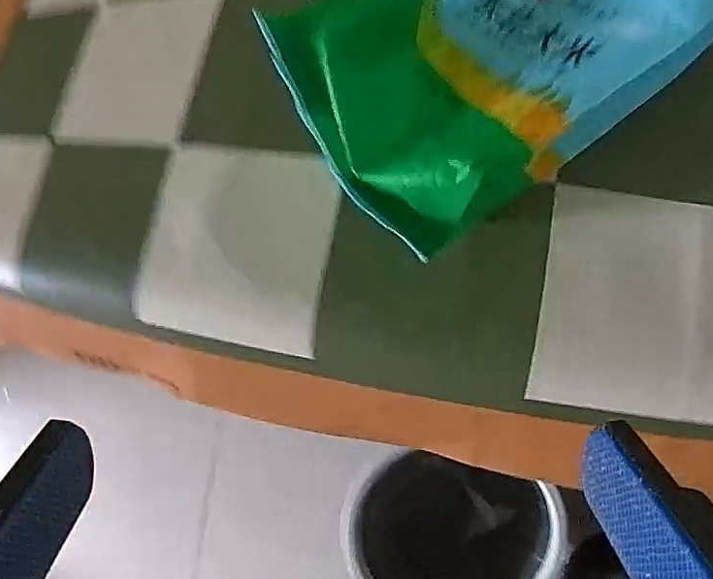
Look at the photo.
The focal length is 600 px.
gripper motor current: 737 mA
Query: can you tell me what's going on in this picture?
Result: a shiny green and blue packet is lying on a covered table with an orange edge. below the table there's a pale floor and a round container with a dark inside. two gripper fingers poke in from the bottom corners.
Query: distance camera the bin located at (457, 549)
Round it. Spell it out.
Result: seventy-three centimetres
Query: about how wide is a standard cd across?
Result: a standard cd is about 12 centimetres across.
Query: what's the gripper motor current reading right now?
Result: the gripper motor current is 737 mA.
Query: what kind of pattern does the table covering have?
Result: a checkered pattern
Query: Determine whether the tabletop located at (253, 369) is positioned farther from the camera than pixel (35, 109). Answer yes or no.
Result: no
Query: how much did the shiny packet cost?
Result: can't tell from the photo
